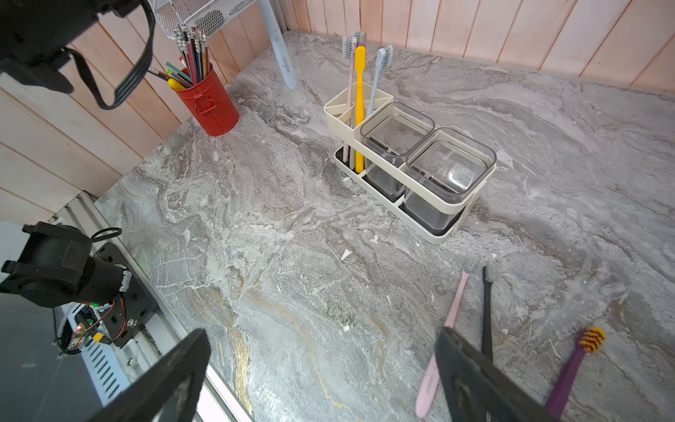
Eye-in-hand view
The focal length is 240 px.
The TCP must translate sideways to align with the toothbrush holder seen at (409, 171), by 0.10 metres right.
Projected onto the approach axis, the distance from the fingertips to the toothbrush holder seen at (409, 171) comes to 0.22 metres.
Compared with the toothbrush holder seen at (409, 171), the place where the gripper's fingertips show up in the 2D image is lower.
